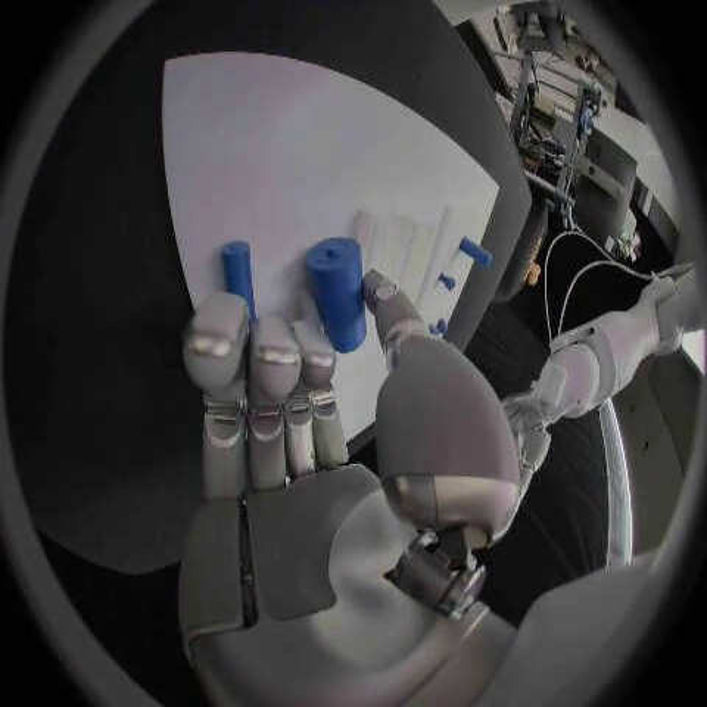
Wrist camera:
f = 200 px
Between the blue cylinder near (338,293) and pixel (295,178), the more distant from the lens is the blue cylinder near (338,293).
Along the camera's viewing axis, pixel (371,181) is 112 mm out.
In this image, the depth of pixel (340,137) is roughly 86 mm.
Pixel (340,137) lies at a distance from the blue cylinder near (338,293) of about 74 mm.
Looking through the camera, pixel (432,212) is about 159 mm away.
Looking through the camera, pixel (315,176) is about 92 mm away.
